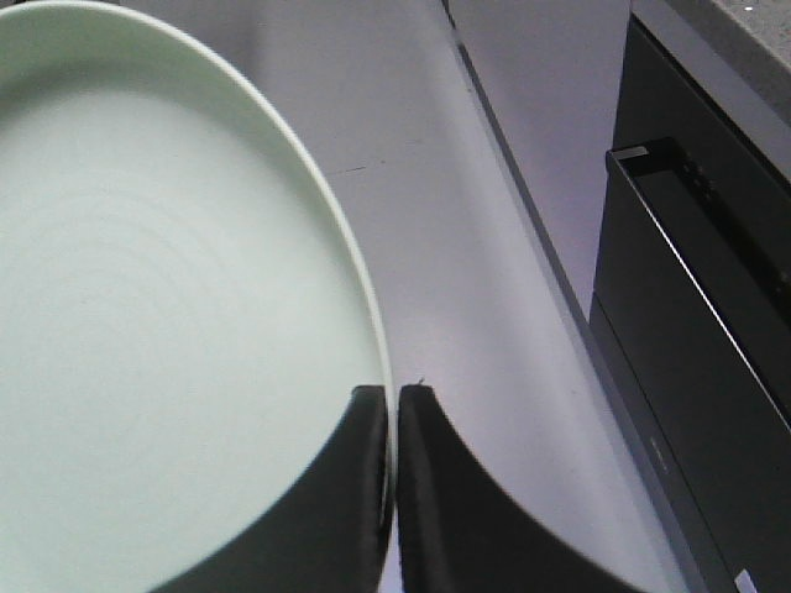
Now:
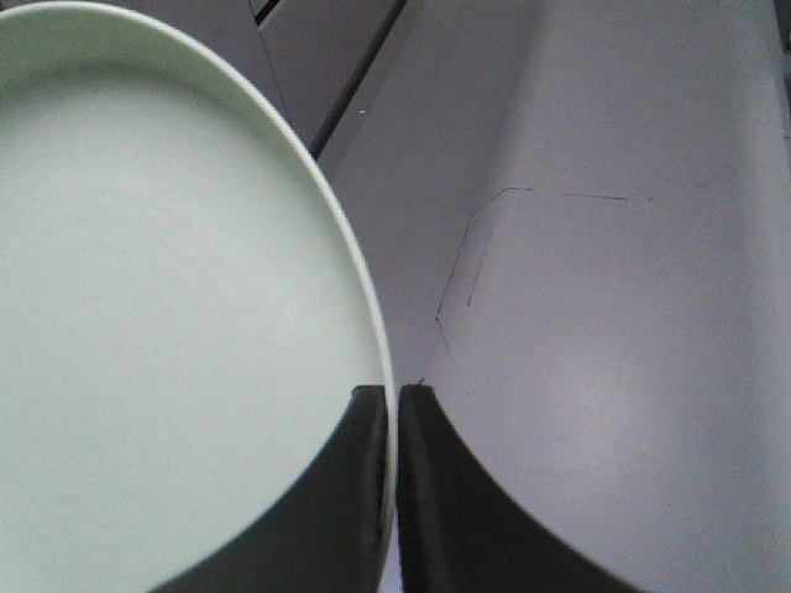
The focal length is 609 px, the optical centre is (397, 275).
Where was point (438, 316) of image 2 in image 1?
hidden
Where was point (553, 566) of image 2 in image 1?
on the gripper
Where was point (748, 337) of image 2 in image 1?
[475, 238]
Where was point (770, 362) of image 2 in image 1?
[493, 250]
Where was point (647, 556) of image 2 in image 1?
hidden
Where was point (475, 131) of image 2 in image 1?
hidden
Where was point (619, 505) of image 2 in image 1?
hidden
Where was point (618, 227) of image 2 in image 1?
[363, 189]
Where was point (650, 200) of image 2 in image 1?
[382, 162]
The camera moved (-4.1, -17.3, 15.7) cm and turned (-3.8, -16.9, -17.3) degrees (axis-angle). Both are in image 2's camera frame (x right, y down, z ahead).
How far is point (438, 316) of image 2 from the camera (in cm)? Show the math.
In image 1: hidden, so can't triangulate
Depth by eye ~ 133.3 cm
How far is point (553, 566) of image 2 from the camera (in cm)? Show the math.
In image 1: it moves with the camera, so can't triangulate
Depth by eye ~ 6.3 cm
